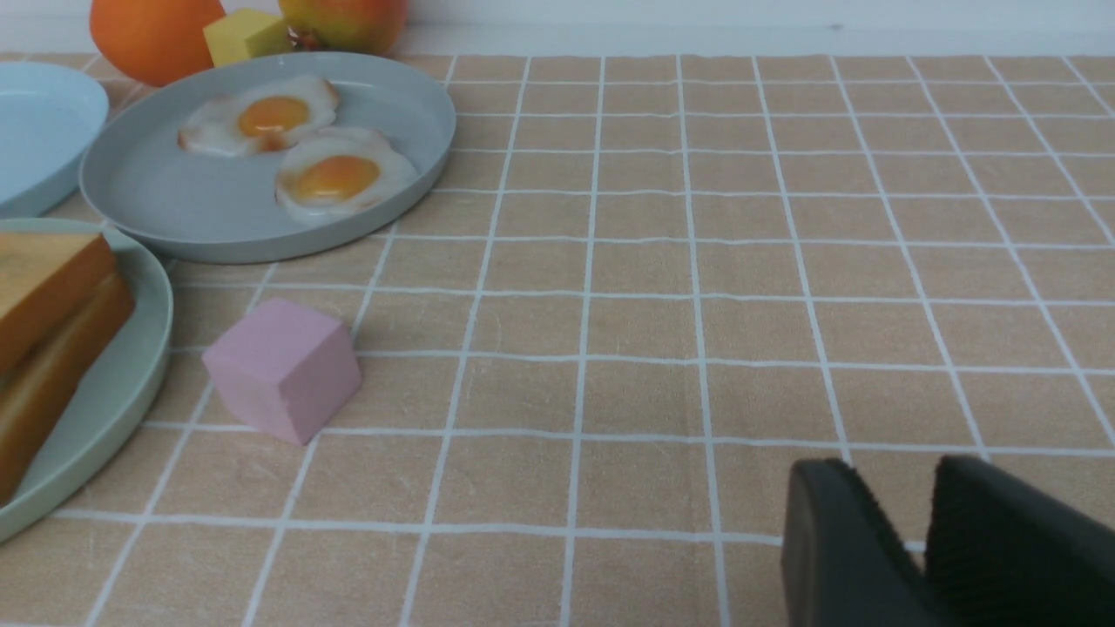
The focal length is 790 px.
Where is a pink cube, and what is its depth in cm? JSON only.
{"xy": [284, 367], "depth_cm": 26.9}
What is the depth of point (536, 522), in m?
0.263
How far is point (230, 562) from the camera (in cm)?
25.5
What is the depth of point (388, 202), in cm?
36.7
